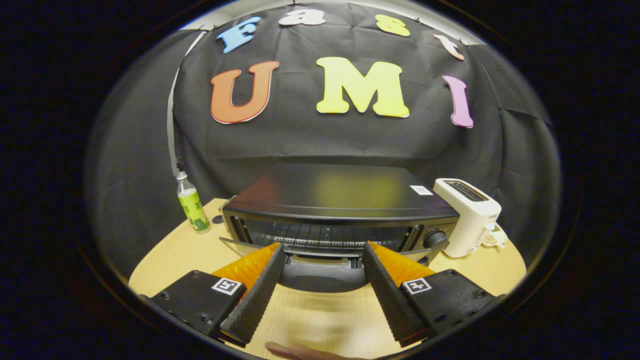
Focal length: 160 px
The spot at [291, 238] is at a depth of 32.5 cm.
The distance of the spot at [280, 218] from the spot at [244, 73] is about 69.1 cm.
From the lens, the spot at [199, 229] is about 35.7 cm away.
A string stretched from the spot at [373, 141] to the spot at [291, 238] would measure 44.0 cm.
